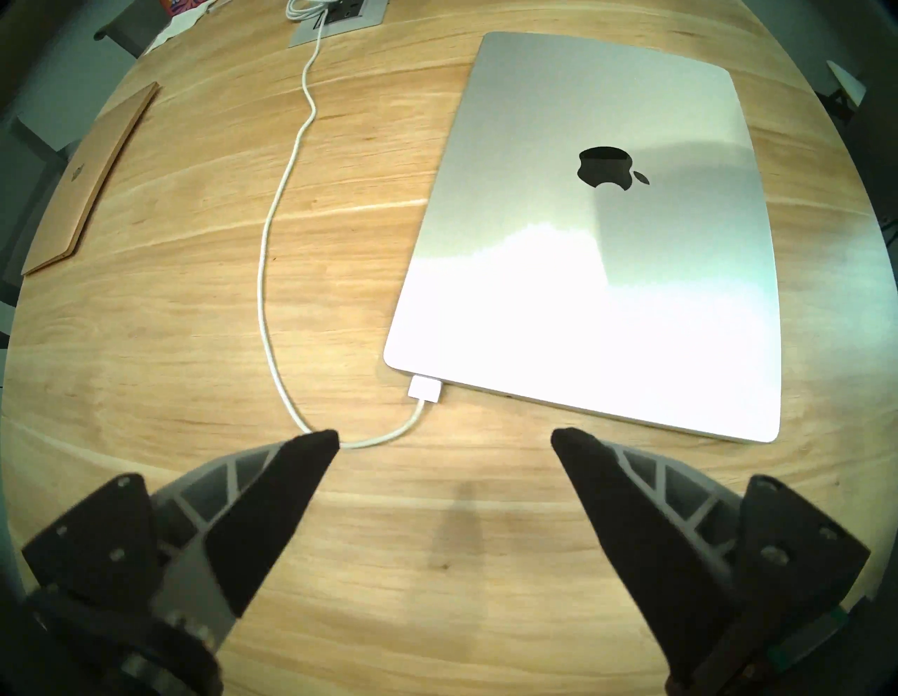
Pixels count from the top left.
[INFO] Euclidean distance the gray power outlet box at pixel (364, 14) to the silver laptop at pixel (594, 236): 40 cm
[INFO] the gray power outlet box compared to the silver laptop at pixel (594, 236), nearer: the silver laptop
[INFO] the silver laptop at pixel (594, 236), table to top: 2 cm
